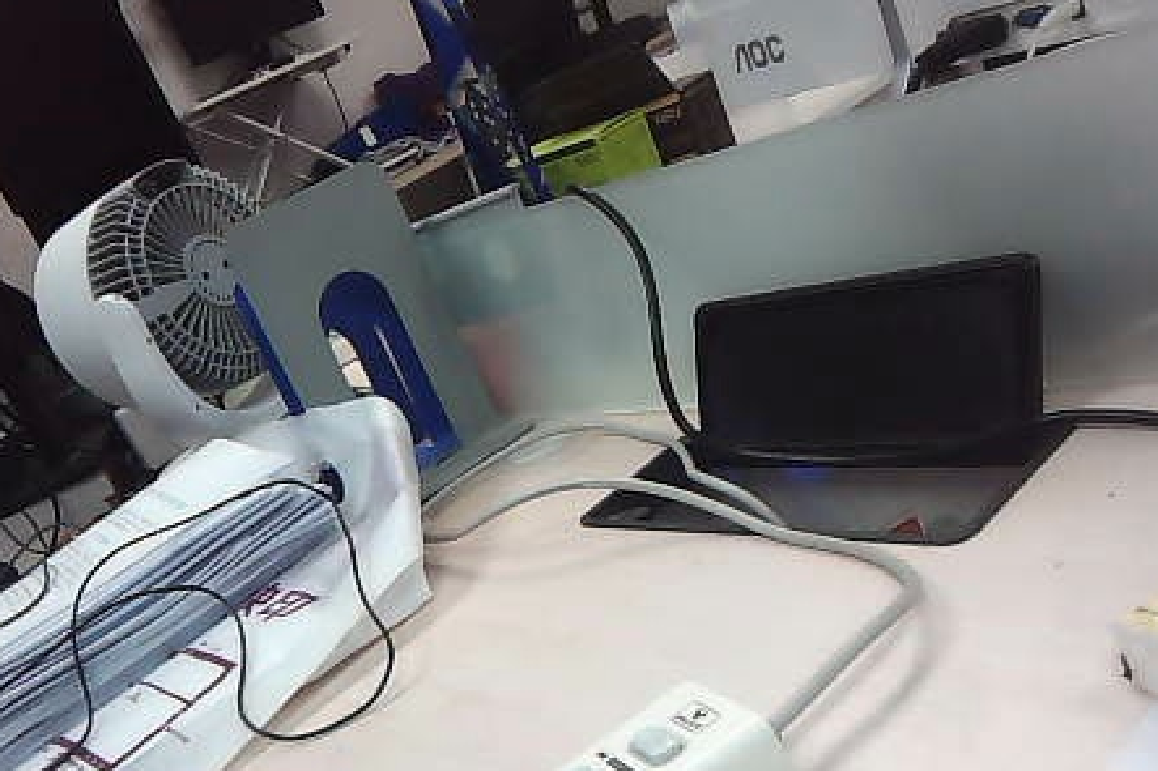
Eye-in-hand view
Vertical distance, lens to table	275 millimeters
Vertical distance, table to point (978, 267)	76 millimeters
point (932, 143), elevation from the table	137 millimeters
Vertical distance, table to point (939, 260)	76 millimeters
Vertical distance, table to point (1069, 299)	46 millimeters
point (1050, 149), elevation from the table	121 millimeters
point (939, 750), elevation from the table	0 millimeters
